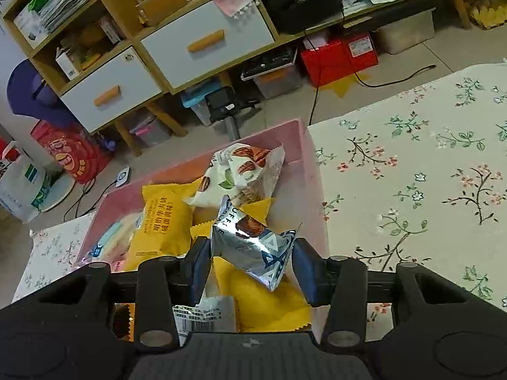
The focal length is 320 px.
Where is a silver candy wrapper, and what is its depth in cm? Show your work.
Location: (261, 251)
Edges: (213, 224), (286, 262)
Apparent size = sqrt((286 - 213)**2 + (262 - 224)**2) = 82 px
Actual size ~ 3.5 cm
Depth = focal length * actual size / apparent size = 320 * 3.5 / 82 = 13.7 cm
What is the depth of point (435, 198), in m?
0.210
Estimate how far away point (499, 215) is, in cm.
17.3
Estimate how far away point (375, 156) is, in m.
0.267
